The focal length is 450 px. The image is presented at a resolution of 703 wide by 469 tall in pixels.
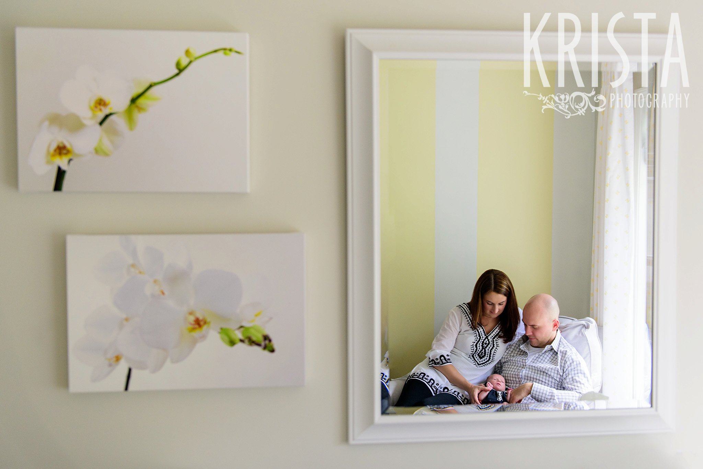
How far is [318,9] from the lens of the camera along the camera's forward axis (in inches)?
42.7

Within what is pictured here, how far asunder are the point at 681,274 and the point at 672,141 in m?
0.34

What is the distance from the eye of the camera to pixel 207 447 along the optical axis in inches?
43.4

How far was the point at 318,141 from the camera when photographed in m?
1.10

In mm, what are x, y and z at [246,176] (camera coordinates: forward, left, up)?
(1052, 245, 134)

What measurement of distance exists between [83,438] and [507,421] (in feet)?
3.40

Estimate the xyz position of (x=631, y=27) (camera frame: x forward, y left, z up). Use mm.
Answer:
(1142, -708, 524)

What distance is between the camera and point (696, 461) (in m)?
1.20

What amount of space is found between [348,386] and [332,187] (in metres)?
0.49

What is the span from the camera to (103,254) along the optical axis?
1.04 meters

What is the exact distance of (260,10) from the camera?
107cm

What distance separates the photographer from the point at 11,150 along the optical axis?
3.45ft

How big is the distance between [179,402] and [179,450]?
0.39 feet

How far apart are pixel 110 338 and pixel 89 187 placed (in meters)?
0.35

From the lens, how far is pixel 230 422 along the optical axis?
3.62ft

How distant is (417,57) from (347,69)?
168 mm

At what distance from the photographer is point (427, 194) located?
1.08m

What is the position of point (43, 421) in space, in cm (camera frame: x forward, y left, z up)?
(108, 74, -45)
